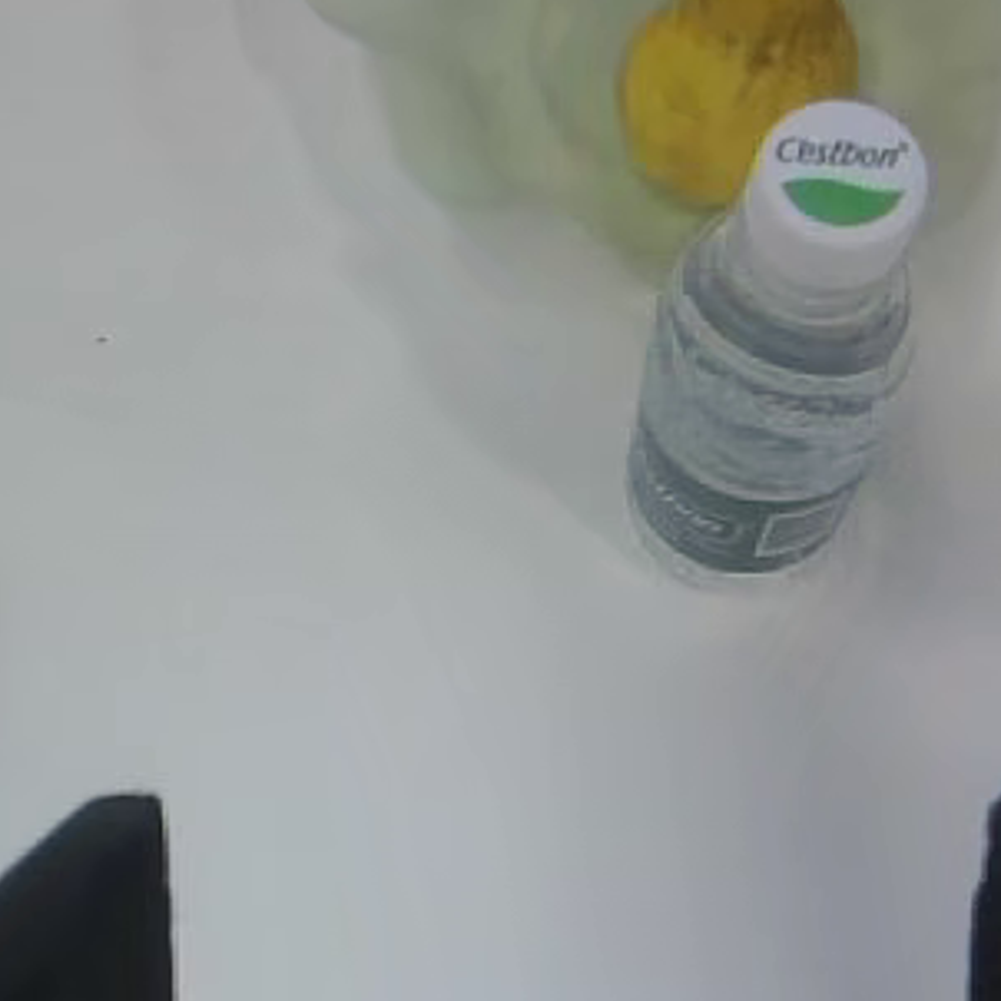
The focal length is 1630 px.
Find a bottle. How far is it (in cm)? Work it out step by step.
Pixel: (780, 343)
Opposite edges: (657, 312), (903, 369)
Span in pixels = √((903 − 657)² + (369 − 312)²) = 253 px
Actual span ≈ 5.3 cm
Depth = focal length × actual span / span in pixels = 1630 × 5.3 / 253 = 34.1 cm
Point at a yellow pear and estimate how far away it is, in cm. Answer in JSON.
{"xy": [750, 44], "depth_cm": 43.7}
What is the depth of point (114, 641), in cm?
44.4
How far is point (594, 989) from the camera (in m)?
0.41
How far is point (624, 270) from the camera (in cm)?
48.5
